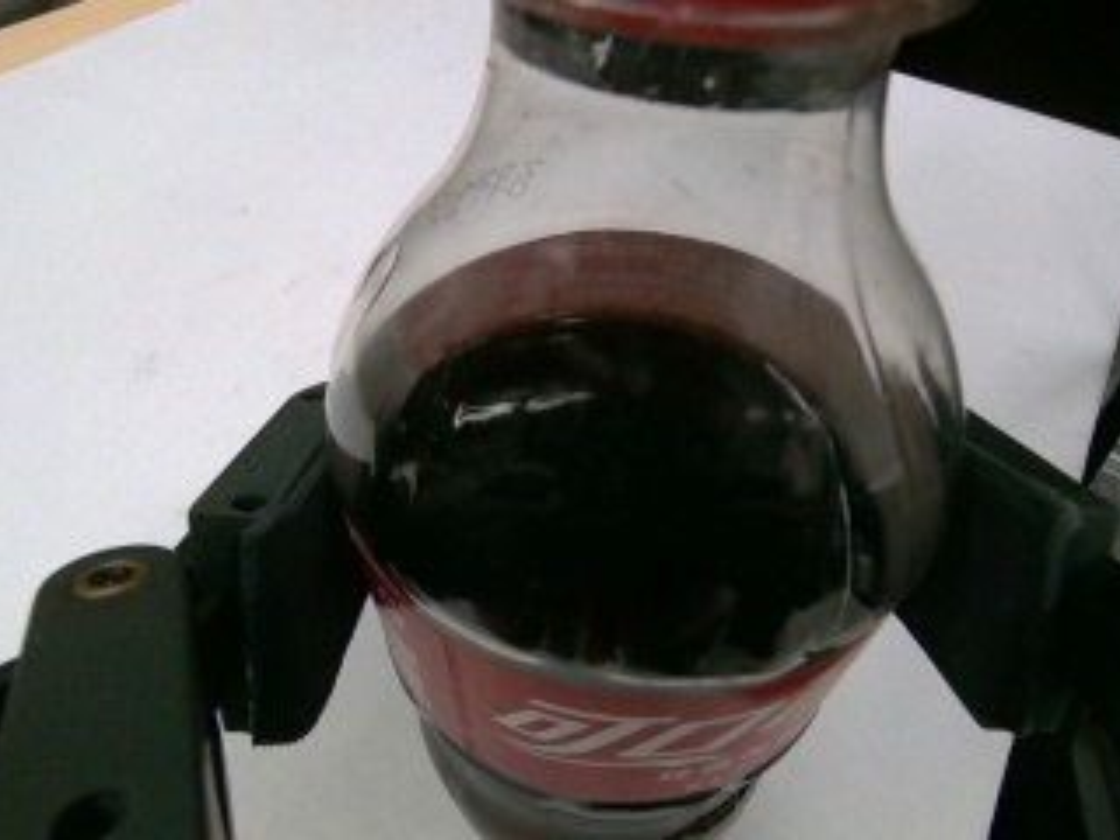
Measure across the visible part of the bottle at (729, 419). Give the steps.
Actual span ≈ 6.8 cm
Endpoints: (330, 419), (960, 419)
Span in the image = 960 - 330 = 630 px
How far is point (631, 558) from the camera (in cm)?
6.8
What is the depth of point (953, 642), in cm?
8.9
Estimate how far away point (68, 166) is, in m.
0.326
